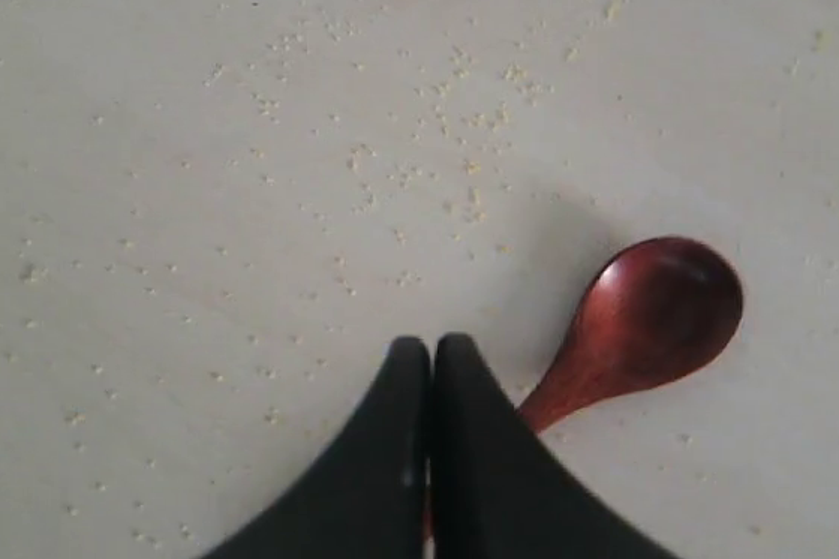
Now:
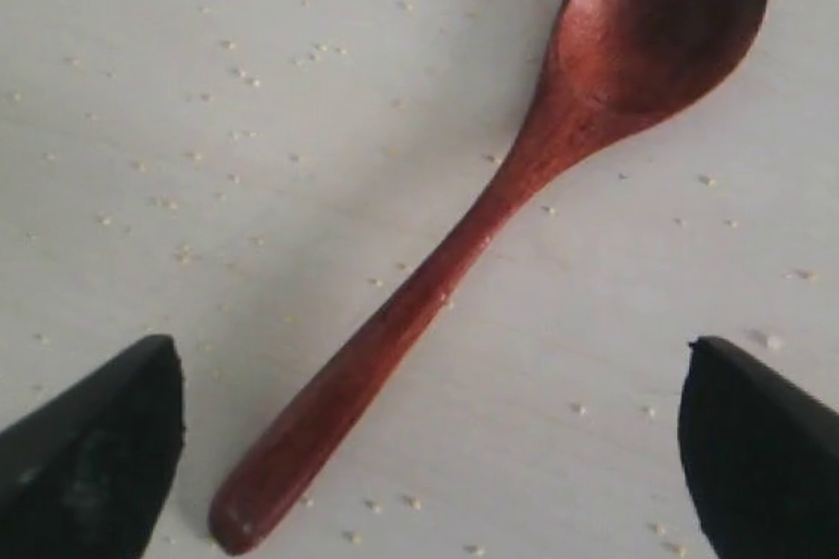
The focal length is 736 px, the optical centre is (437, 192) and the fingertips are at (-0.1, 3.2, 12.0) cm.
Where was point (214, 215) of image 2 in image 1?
[302, 387]
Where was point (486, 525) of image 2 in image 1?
out of view
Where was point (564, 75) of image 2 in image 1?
[586, 335]
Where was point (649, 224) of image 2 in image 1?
[638, 464]
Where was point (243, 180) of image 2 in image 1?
[329, 365]
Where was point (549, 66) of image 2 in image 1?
[575, 326]
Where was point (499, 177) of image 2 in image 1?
[527, 403]
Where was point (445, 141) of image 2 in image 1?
[488, 368]
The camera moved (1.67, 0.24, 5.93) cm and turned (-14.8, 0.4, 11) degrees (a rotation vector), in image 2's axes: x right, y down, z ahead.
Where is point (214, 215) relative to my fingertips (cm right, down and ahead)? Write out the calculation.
In image 1: (302, 387)
Lens distortion: small
Without the rotation = (302, 387) rotated by (14.8, -0.4, -11) degrees = (322, 215)
Disparity in x = 322 − 214 = 108 px
Pixels from centre = 322 − 437 = -115 px
Depth = (focal length × move right − pixels from centre × move ahead) ÷ disparity = (736 × 1.67 − (-115) × 5.93) ÷ 108 = (1229.12 − (-681.95)) ÷ 108 = 1911.07 ÷ 108 = 17.7 cm
Right of the camera = (x − centre x) × depth ÷ focal length = (214 − 437) × 17.7 ÷ 736 = -5.4 cm
Down from the camera = (y − centre y) × depth ÷ focal length = (215 − 192) × 17.7 ÷ 736 = 0.6 cm
Offset = (right, down, depth) − fingertips = (-5.4, 0.6, 17.7) − (-0.1, 3.2, 12.0) = (-5.3, -2.6, 5.7) cm
Between the fingers? no
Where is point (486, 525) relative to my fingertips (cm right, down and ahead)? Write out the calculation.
In image 1: out of view, so can't triangulate
Estimated depth ≈ 16.7 cm
Right of the camera = (x − centre x) × depth ÷ focal length = (486 − 437) × 16.7 ÷ 736 = 1.1 cm
Down from the camera = (y − centre y) × depth ÷ focal length = (525 − 192) × 16.7 ÷ 736 = 7.6 cm
Offset = (right, down, depth) − fingertips = (1.1, 7.6, 16.7) − (-0.1, 3.2, 12.0) = (1.2, 4.4, 4.7) cm
Between the fingers? no
